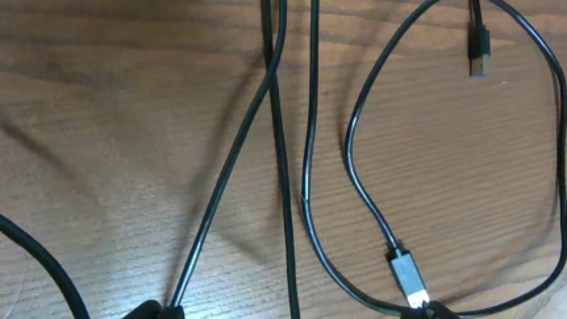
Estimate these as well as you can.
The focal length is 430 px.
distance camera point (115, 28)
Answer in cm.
About 21.9 cm.
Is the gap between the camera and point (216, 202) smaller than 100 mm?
nope
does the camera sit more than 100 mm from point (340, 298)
yep
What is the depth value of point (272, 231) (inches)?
About 9.5 in.
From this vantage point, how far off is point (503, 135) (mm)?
Depth: 307 mm.
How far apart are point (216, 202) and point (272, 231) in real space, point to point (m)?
~0.037 m
